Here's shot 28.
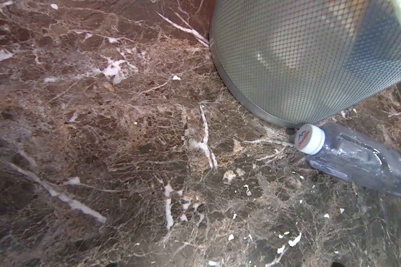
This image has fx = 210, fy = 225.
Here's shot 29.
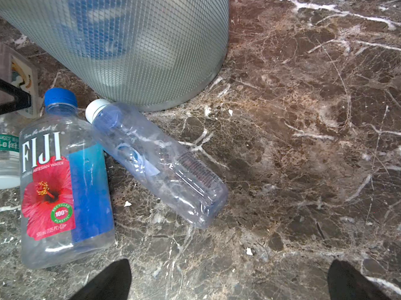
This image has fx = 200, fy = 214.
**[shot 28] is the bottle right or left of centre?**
Right

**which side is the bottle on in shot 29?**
Left

